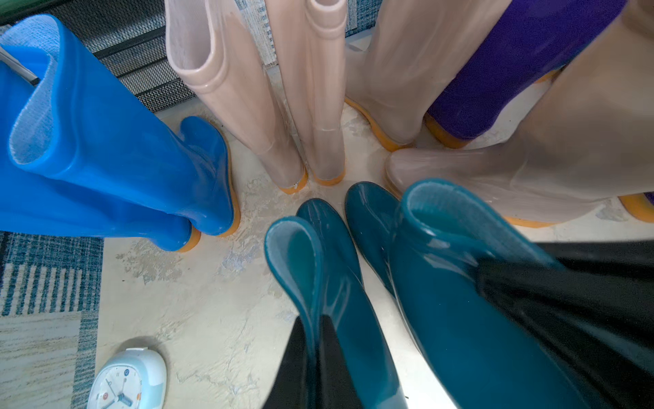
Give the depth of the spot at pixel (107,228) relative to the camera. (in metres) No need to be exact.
0.25
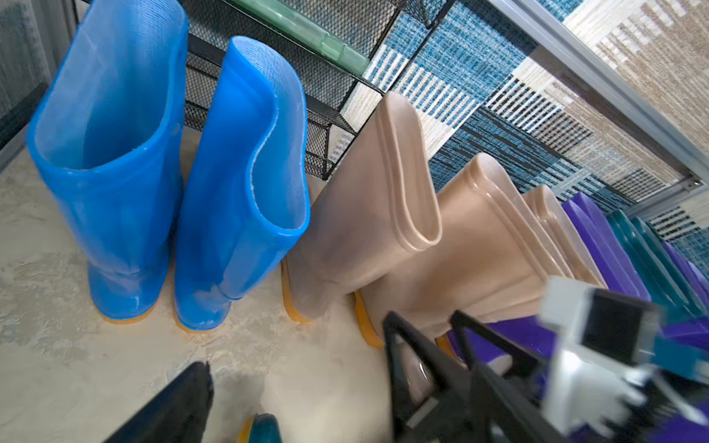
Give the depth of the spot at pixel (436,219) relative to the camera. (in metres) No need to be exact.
0.23
